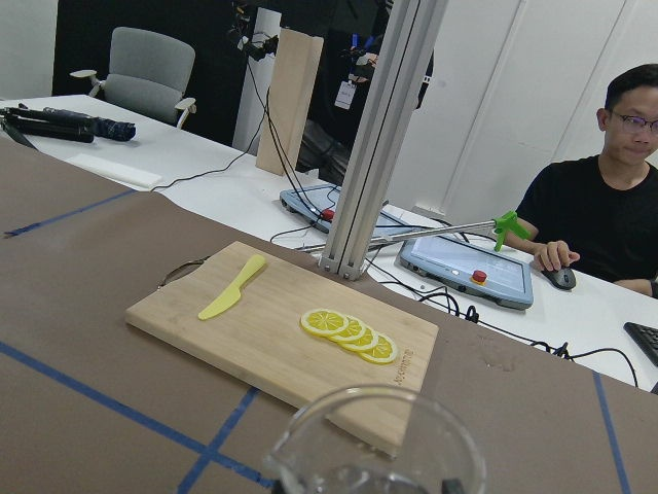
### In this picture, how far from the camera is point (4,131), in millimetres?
About 1134 mm.

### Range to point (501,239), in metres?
About 1.259 m.

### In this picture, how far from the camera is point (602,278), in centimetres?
About 143.9 cm.

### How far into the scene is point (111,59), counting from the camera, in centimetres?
About 252.5 cm.

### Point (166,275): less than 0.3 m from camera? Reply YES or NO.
NO.

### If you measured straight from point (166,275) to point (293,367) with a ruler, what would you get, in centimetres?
About 23.8 cm.

